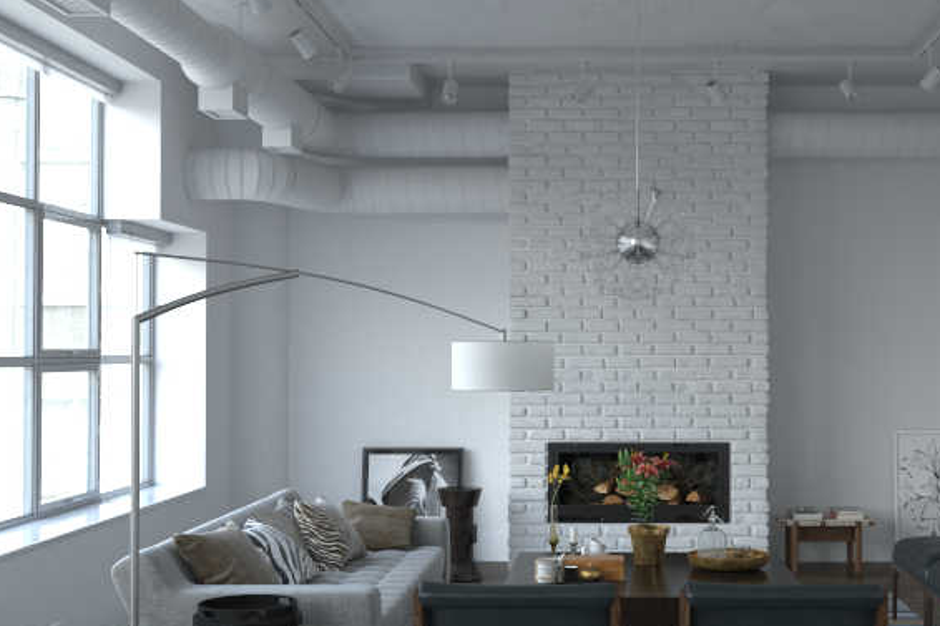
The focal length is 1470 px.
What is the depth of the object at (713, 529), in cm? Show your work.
Edge pixels: (714, 505), (709, 554)
Physical size ~ 23.5 cm
Size in pixels = sqrt((714 - 709)**2 + (554 - 505)**2) = 49 px
Distance = focal length * physical size / size in pixels = 1470 * 23.5 / 49 = 705.0 cm
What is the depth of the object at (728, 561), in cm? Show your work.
Edge pixels: (688, 559), (768, 559)
Physical size ~ 37.6 cm
Size in pixels = 768 - 688 = 80 px
Distance = focal length * physical size / size in pixels = 1470 * 37.6 / 80 = 690.9 cm
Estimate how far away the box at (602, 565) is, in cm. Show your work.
Edge pixels: (564, 567), (624, 568)
Physical size ~ 27.0 cm
Size in pixels = sqrt((624 - 564)**2 + (568 - 567)**2) = 60 px
Distance = focal length * physical size / size in pixels = 1470 * 27.0 / 60 = 661.5 cm
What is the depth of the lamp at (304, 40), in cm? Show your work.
Edge pixels: (295, 25), (314, 56)
Physical size ~ 17.9 cm
Size in pixels = sqrt((314 - 295)**2 + (56 - 25)**2) = 36 px
Distance = focal length * physical size / size in pixels = 1470 * 17.9 / 36 = 730.9 cm
